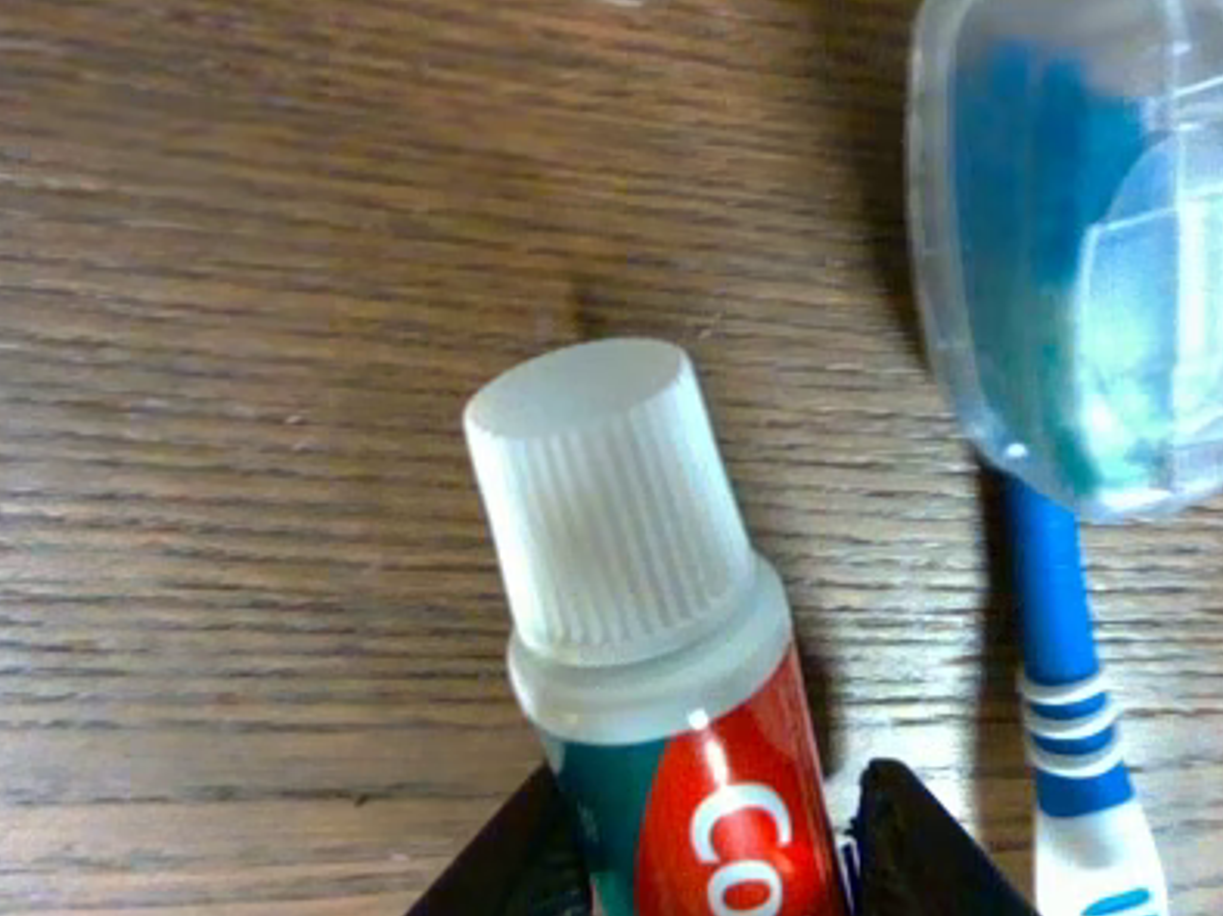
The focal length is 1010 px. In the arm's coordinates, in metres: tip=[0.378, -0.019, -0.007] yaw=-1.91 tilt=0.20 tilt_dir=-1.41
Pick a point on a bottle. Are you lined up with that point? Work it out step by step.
Bottle: pixel (653, 669)
Where the gripper would land: (719, 815)
Error right in the image ~ -0.007 m
Error up in the image ~ 0.025 m
Image right, in the arm's axes = (cos(yaw), sin(yaw)) = (cos(-1.91), sin(-1.91)) = (-0.333, -0.943)
Image up, in the arm's axes = (-sin(yaw), cos(yaw)) = (0.943, -0.333)
Move = error right * image right + error up * image up = -0.007 * (-0.333, -0.943) + 0.025 * (0.943, -0.333) = (0.026, -0.002) m
Goal = tip + move = (0.378, -0.019) + (0.026, -0.002) = (0.404, -0.021) m
Distance to move = sqrt(0.026**2 + (-0.002)**2) = 0.026 m
Lined up (within 0.02 m)? 0.026 >= 0.02, so no
